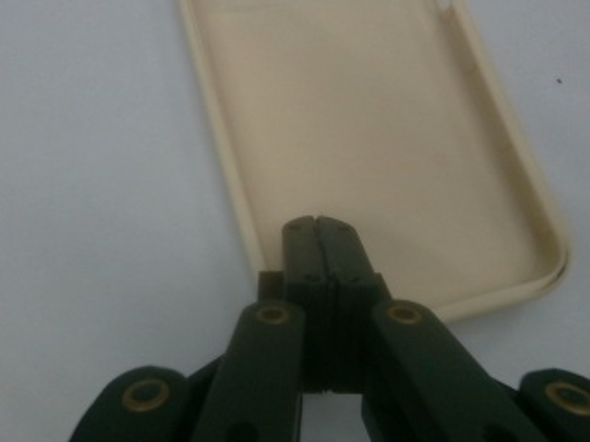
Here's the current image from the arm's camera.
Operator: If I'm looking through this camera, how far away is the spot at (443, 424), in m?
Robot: 0.048 m
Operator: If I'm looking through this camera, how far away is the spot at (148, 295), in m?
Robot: 0.115 m
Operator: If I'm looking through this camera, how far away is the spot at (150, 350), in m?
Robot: 0.111 m
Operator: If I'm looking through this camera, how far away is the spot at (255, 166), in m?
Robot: 0.124 m
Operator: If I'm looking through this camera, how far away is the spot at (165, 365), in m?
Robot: 0.111 m
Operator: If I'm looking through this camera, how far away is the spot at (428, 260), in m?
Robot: 0.117 m
